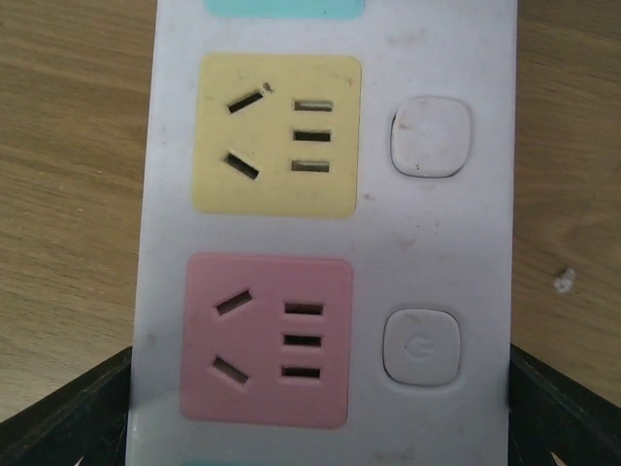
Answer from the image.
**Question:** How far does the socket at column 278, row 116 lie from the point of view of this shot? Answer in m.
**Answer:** 0.07 meters

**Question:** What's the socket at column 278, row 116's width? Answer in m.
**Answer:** 0.03 meters

